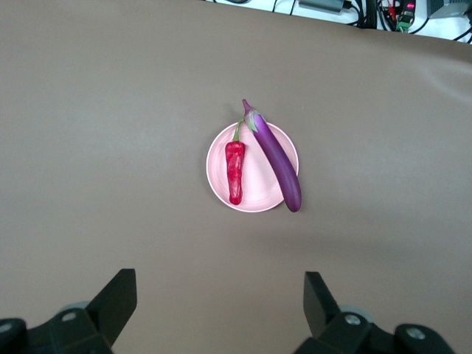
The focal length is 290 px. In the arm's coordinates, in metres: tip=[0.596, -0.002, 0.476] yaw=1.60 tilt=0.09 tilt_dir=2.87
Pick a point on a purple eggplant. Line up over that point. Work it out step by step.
Purple eggplant: at (285, 175)
Where the gripper would land: (228, 207)
Offset right in the image ≈ 0.118 m
Offset up in the image ≈ 0.069 m
Image right, in the arm's axes = (cos(yaw), sin(yaw)) = (cos(1.60), sin(1.60)) = (-0.029, 1.000)
Image up, in the arm's axes = (-sin(yaw), cos(yaw)) = (-1.000, -0.029)
Move = offset right * image right + offset up * image up = 0.118 * (-0.029, 1.000) + 0.069 * (-1.000, -0.029) = (-0.072, 0.116) m
New position = tip + move = (0.596, -0.002) + (-0.072, 0.116) = (0.524, 0.114) m
Distance to move = sqrt((-0.072)^2 + 0.116^2) = 0.137 m
Lined up before the move (within 0.02 m)? 0.137 >= 0.02, so no
